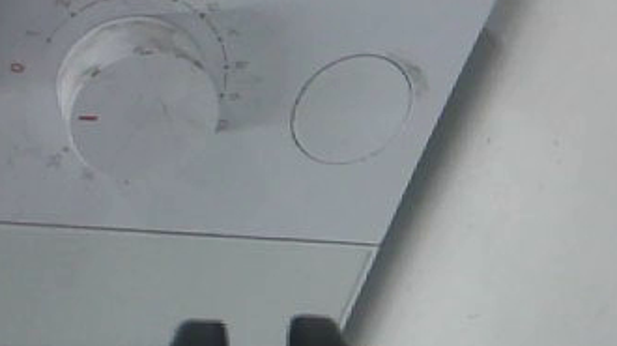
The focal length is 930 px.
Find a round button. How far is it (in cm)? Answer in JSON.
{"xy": [356, 103], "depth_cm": 25.6}
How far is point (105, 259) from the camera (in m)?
0.261
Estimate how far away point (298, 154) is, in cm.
26.0
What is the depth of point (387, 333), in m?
0.310
